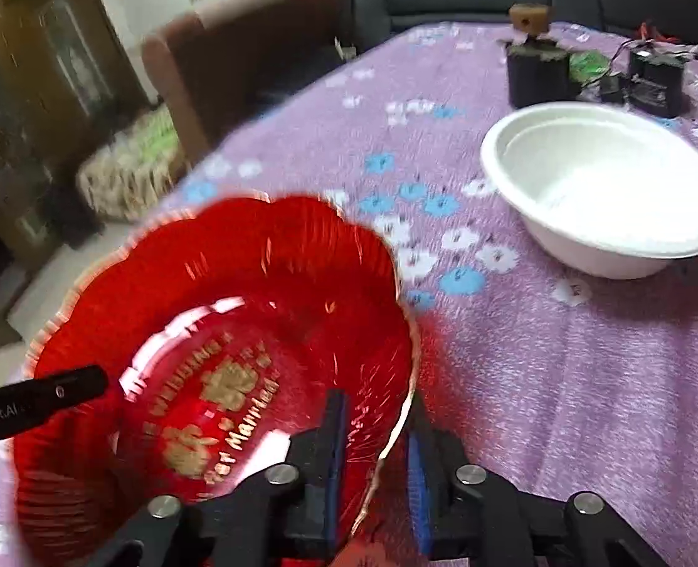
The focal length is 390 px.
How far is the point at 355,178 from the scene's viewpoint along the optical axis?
25.9cm

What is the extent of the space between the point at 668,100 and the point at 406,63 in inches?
11.91

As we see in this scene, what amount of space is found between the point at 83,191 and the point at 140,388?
2590 millimetres

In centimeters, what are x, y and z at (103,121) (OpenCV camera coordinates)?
(-194.3, -128.5, 237.9)

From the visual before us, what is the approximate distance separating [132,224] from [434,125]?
2.258m

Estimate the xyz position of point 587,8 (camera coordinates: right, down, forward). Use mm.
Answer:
(754, -912, 827)

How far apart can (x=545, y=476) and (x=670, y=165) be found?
0.174 metres

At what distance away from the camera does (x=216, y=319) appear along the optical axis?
195 mm

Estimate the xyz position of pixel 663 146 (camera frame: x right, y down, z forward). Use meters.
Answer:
(0.173, -0.079, 0.150)

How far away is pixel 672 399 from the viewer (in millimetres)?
108

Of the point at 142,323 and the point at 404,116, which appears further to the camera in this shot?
the point at 404,116

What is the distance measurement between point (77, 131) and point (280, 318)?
311.2 cm

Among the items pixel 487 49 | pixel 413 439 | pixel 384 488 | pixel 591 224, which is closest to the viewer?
pixel 413 439

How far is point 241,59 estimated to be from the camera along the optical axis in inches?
44.99

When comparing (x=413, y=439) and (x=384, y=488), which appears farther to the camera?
(x=384, y=488)

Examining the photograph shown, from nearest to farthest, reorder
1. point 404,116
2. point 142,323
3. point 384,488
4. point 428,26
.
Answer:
point 384,488 < point 142,323 < point 404,116 < point 428,26

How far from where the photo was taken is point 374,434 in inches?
5.09

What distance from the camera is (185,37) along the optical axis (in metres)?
0.939

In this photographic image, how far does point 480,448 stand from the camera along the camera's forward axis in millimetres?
125

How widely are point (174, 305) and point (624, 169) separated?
0.888 feet

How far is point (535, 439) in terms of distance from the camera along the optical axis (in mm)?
121

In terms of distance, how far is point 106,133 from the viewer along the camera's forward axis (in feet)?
8.010

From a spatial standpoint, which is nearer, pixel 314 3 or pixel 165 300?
pixel 165 300
